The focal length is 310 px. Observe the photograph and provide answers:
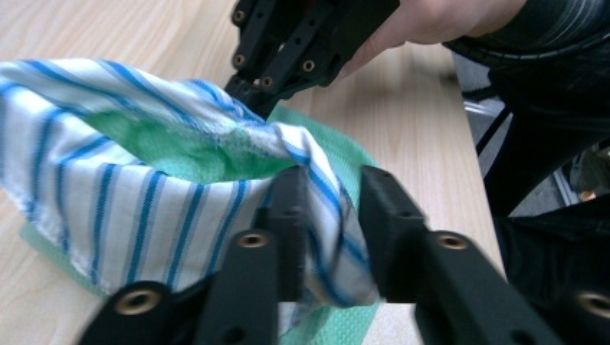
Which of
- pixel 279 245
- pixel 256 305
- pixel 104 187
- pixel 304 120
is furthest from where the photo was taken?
pixel 304 120

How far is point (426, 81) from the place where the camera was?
0.29 meters

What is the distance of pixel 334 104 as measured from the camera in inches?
9.81

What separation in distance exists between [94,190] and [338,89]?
203 mm

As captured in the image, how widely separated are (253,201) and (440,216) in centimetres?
15.3

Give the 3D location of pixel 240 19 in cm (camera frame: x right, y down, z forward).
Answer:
(-3.2, -7.6, 15.3)

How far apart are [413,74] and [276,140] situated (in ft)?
0.75

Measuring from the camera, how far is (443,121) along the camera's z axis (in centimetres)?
26.1

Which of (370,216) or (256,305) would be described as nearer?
(256,305)

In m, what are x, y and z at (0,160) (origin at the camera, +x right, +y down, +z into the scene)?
(-0.094, -0.004, 0.096)

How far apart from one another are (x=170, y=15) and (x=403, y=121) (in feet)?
0.74

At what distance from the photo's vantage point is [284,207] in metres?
0.08

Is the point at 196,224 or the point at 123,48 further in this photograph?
the point at 123,48

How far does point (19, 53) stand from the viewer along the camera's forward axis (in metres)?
0.22

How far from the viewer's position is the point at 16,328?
0.446 feet

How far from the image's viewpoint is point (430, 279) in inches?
2.59

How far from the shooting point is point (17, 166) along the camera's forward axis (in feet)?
0.31

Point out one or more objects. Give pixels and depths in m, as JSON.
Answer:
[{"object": "blue-and-white striped cloth", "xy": [144, 209], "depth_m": 0.097}]
